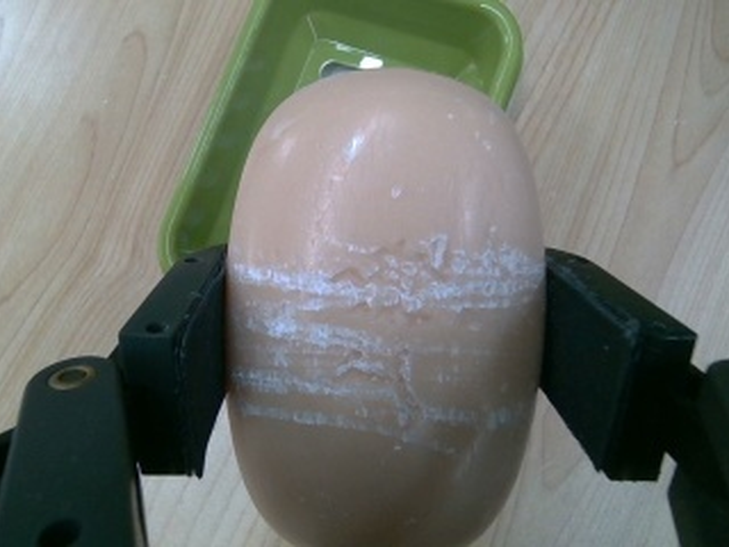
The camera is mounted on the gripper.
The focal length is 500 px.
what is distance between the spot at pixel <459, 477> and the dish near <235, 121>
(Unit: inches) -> Roughly 5.5 inches in a straight line.
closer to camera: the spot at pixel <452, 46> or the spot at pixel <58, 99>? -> The spot at pixel <452, 46> is closer to the camera.
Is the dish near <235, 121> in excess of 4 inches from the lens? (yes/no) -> Yes.
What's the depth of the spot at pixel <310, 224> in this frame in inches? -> Roughly 2.9 inches from the viewpoint.
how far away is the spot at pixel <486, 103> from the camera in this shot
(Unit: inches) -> Depth: 3.4 inches.
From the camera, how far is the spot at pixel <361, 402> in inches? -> Roughly 2.9 inches.
